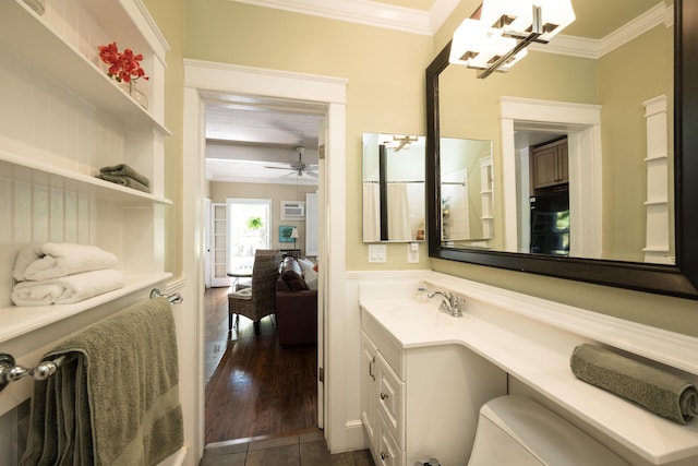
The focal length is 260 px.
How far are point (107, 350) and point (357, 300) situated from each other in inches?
48.9

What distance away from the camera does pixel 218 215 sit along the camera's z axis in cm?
634

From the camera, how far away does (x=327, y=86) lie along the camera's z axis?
1.64 meters

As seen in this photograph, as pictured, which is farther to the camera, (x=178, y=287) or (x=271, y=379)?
(x=271, y=379)

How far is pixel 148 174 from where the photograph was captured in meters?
1.05

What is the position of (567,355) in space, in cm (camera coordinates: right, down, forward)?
(78, 43, 93)

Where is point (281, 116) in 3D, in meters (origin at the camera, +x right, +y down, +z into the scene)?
(-0.76, -1.33, 2.99)

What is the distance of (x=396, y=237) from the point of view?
5.77 feet

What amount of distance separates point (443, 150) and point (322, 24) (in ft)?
3.63

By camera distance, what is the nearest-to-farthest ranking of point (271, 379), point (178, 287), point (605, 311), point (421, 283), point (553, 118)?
1. point (605, 311)
2. point (553, 118)
3. point (178, 287)
4. point (421, 283)
5. point (271, 379)

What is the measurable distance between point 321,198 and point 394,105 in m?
0.79

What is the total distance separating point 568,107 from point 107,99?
1.59m

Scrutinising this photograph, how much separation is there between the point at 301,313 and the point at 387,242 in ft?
5.51

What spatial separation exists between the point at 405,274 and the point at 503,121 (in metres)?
1.04

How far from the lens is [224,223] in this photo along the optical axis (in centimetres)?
638

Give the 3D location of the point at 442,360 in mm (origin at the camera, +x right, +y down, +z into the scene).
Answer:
(405, 554, 1142)

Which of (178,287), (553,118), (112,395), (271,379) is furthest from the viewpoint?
(271,379)

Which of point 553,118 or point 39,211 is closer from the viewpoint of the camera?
point 39,211

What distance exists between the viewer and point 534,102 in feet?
3.62

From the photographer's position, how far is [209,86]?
58.9 inches

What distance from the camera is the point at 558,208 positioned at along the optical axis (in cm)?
100

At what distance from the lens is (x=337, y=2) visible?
1.66 meters

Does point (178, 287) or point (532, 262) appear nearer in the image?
point (532, 262)
